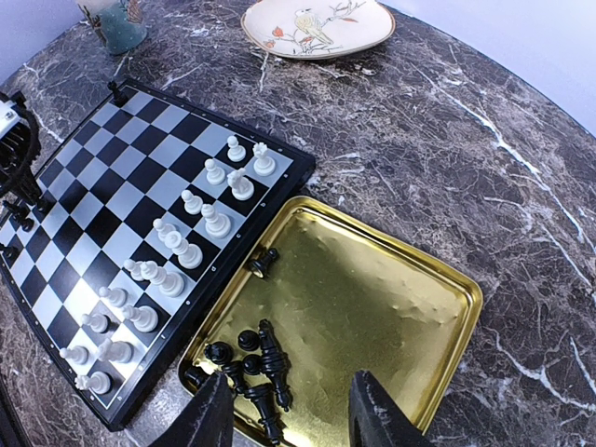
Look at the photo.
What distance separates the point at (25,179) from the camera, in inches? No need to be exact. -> 9in
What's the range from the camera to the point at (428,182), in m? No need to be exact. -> 0.27m
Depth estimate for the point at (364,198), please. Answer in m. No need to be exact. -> 0.27m
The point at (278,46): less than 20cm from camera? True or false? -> false
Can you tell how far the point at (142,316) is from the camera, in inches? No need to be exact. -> 8in
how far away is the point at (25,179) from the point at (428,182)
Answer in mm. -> 383mm
